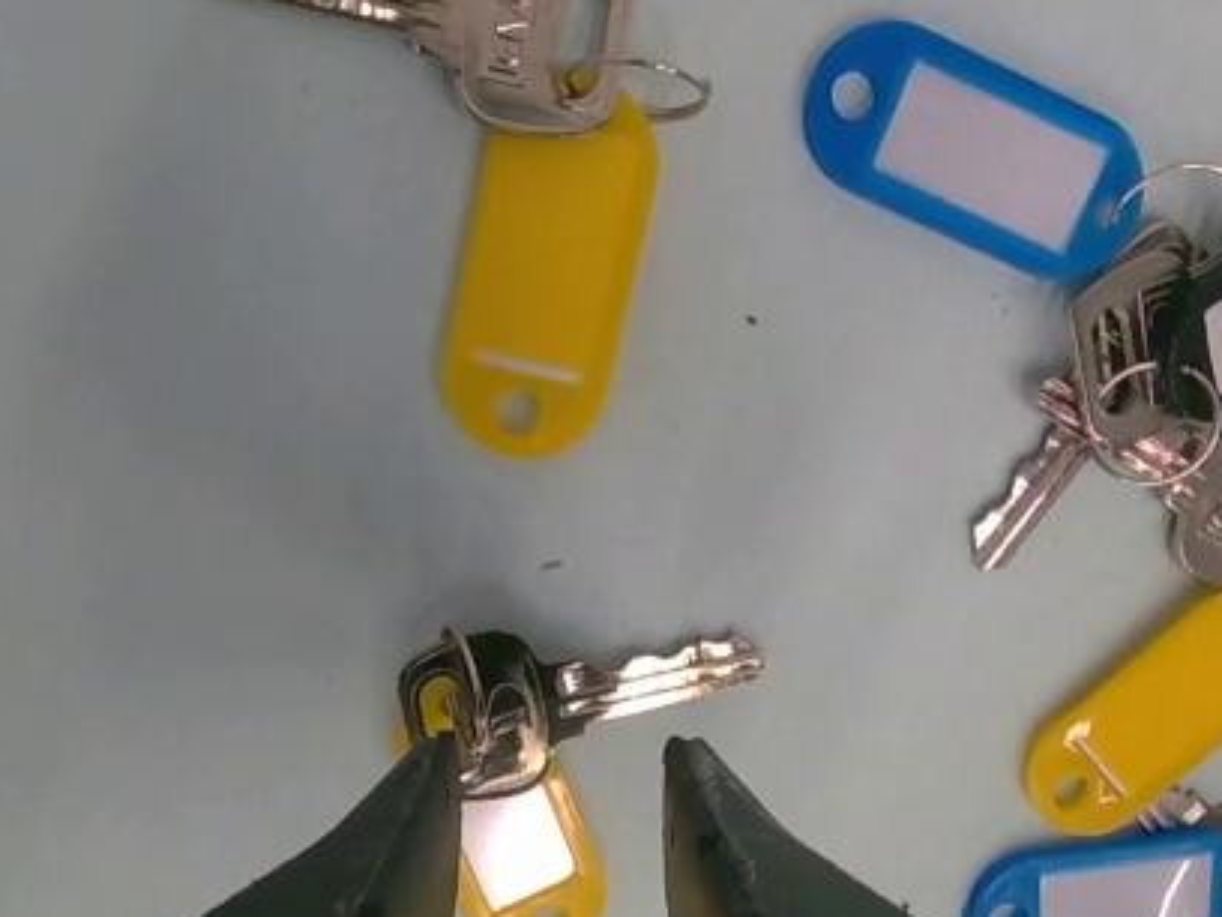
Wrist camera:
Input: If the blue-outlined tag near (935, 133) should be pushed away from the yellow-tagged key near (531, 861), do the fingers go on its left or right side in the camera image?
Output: left
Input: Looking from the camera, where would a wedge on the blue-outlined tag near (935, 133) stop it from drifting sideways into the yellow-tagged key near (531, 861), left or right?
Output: left
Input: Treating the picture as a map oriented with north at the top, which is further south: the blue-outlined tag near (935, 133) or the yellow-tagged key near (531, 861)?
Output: the yellow-tagged key
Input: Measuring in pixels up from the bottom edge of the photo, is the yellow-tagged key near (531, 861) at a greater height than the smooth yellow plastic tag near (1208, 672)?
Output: no
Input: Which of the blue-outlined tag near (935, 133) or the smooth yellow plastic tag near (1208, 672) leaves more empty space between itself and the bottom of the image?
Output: the blue-outlined tag
